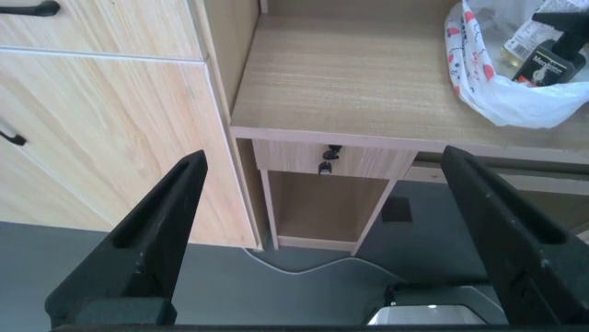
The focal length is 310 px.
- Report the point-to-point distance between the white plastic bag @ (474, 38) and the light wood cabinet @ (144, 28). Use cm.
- 48.5 cm
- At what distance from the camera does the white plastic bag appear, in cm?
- 48.7 cm
